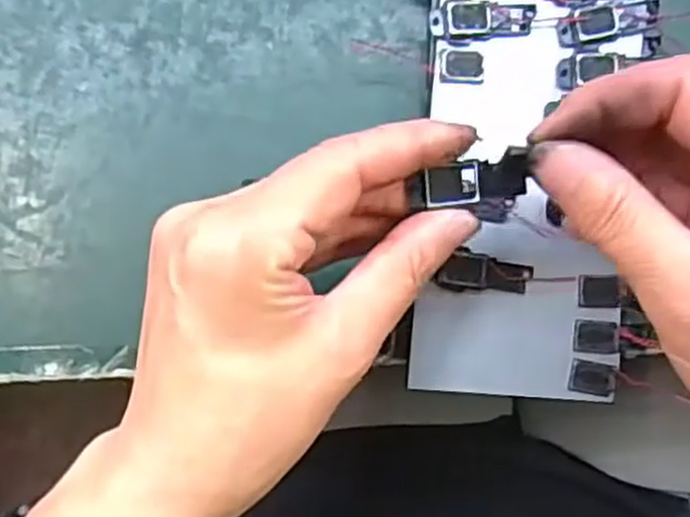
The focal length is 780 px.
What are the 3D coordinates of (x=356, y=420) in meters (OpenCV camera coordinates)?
(0.007, 0.095, 0.452)

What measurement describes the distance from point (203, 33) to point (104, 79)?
0.042 metres

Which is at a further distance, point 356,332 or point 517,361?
point 517,361

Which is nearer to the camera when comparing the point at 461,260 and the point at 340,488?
the point at 461,260

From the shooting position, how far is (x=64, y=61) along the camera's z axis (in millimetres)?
315

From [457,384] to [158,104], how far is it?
0.160 m

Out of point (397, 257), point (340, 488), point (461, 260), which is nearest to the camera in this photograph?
point (397, 257)

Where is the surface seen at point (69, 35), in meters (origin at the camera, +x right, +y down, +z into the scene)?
(-0.106, -0.086, 0.316)

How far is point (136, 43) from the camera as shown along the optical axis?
31.6cm

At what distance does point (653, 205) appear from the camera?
0.213 m

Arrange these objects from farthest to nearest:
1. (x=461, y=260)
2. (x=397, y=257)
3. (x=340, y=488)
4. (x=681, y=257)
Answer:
1. (x=340, y=488)
2. (x=461, y=260)
3. (x=397, y=257)
4. (x=681, y=257)

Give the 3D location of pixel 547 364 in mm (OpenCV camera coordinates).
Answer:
(79, 42, 298)

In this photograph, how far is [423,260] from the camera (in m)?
0.234

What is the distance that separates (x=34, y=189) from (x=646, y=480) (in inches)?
13.22

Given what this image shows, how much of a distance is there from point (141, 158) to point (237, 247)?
0.129 metres

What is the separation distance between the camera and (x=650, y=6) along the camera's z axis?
11.83 inches

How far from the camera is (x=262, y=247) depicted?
0.667 feet

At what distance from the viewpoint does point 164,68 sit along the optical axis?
0.316 metres

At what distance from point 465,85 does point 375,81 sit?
3.8cm

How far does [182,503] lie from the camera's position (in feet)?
0.714

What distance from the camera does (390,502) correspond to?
16.78 inches

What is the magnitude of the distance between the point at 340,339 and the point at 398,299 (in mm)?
23

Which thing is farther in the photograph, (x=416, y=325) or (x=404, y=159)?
(x=416, y=325)
